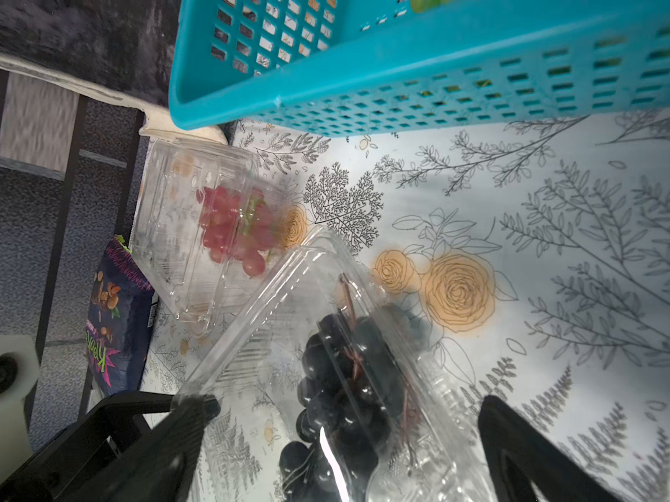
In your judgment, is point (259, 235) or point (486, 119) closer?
point (486, 119)

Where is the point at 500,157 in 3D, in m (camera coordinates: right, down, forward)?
(0.087, -0.046, 0.148)

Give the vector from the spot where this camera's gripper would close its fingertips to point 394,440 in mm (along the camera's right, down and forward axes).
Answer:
(29, 40, 50)

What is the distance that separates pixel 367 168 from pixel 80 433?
0.803 feet

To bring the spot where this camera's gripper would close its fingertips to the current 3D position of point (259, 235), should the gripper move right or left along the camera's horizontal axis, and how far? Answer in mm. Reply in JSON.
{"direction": "left", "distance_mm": 64}

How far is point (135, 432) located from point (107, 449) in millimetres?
17

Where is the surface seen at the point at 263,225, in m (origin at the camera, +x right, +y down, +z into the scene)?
(-0.060, -0.020, 0.236)

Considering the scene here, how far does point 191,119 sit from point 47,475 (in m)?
0.20

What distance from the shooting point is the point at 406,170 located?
182 mm

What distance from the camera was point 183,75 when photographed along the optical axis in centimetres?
16.8

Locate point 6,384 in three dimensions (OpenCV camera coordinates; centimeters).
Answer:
(-17.0, 6.4, 14.6)

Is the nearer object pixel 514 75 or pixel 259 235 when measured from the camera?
pixel 514 75

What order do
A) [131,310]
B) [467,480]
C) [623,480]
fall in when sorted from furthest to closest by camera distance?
1. [131,310]
2. [467,480]
3. [623,480]

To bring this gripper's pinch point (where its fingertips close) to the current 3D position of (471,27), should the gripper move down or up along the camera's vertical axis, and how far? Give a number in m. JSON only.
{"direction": "up", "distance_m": 0.094}

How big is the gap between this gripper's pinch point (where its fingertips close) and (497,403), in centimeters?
5.4

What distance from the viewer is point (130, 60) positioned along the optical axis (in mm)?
279

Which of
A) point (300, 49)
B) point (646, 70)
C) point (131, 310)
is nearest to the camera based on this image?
point (646, 70)

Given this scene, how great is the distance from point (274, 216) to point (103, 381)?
40.7 centimetres

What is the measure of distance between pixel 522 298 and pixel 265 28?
0.746 ft

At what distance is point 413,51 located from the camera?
66 mm

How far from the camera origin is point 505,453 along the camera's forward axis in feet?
0.27

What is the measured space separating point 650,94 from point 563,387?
10.9 cm

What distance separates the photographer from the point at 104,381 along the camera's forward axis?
1.386 ft

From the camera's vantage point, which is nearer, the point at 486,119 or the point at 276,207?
the point at 486,119

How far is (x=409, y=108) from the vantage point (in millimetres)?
132

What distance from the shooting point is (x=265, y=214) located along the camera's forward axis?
237mm

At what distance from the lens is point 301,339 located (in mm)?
224
